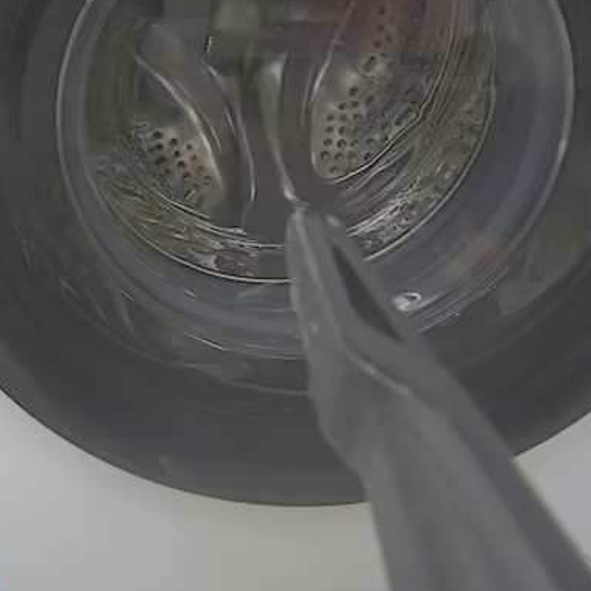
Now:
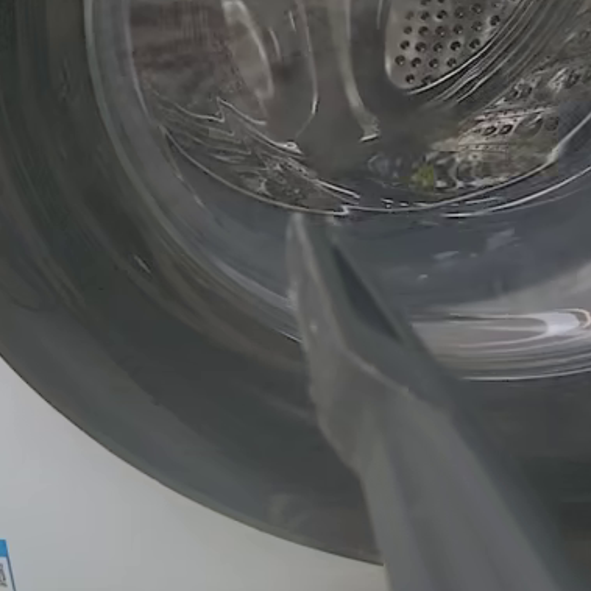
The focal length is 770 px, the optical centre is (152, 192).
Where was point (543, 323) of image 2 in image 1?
hidden
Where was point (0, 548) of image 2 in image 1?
out of view
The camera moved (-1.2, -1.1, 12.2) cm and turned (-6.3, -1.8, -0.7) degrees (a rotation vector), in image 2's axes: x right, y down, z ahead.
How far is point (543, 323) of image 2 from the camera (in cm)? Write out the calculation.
Same point in image 1: hidden, so can't triangulate
Estimated depth ≈ 40.1 cm
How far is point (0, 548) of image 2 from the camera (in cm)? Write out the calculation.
Same point in image 1: out of view, so can't triangulate
Estimated depth ≈ 50.3 cm
